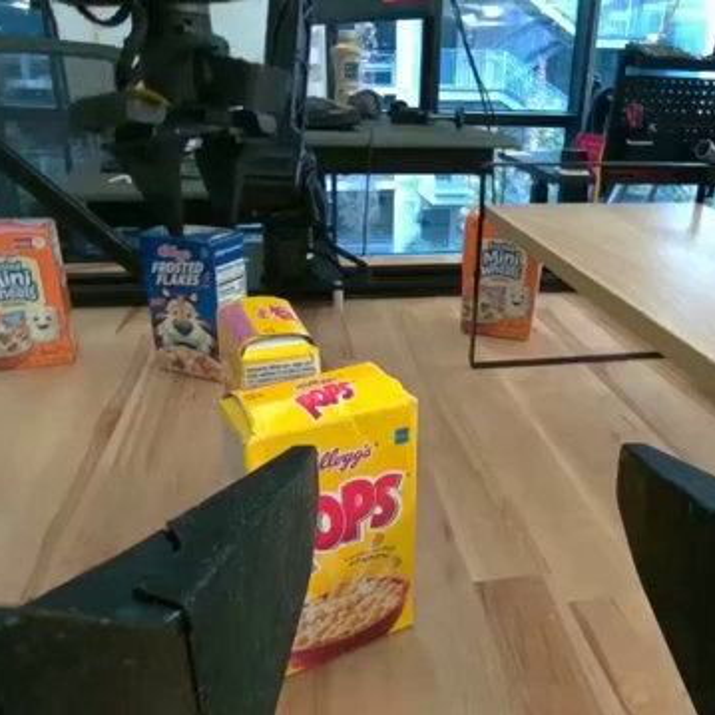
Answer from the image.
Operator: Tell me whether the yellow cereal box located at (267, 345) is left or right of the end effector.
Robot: Left!
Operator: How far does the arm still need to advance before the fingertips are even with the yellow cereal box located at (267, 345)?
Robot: Close to 0.196 meters.
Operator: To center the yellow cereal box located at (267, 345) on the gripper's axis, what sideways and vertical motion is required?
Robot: You'd move 0.081 meters to the left and 0.047 meters down.
